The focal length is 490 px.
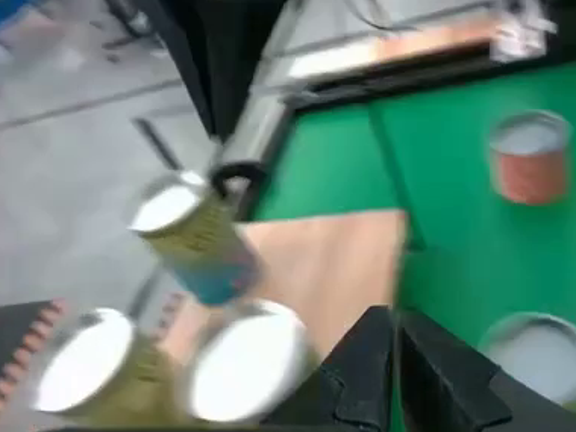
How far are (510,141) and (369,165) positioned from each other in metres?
0.175

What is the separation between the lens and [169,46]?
236 mm

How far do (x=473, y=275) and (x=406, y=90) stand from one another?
315 millimetres

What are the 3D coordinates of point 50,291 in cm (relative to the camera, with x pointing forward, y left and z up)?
(224.4, 101.8, -33.2)

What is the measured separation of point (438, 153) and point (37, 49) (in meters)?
5.898

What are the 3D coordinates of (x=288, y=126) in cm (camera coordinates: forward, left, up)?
(68.3, -0.3, 12.1)

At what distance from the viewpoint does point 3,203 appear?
3150mm

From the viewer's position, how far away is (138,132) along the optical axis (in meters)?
3.097

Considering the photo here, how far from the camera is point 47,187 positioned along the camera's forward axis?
305.8cm

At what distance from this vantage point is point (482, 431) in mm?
53

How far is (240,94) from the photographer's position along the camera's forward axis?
0.802ft

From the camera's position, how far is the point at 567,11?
51.3 centimetres

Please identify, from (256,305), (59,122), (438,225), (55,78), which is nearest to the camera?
(256,305)

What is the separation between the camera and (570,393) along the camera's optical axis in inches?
10.51

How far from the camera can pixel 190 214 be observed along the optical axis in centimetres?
37.0

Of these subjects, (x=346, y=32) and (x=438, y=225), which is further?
(x=346, y=32)

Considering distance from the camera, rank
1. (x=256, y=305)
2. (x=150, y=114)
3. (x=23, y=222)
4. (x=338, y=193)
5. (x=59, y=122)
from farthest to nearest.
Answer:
(x=59, y=122) → (x=150, y=114) → (x=23, y=222) → (x=338, y=193) → (x=256, y=305)

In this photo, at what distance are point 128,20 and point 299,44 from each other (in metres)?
1.852

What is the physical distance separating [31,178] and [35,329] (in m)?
1.479

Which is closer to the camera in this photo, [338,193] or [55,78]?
[338,193]

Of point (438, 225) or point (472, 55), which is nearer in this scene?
point (438, 225)

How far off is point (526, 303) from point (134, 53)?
4.325m

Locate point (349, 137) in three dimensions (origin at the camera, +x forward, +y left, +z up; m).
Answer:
(0.611, -0.078, 0.097)
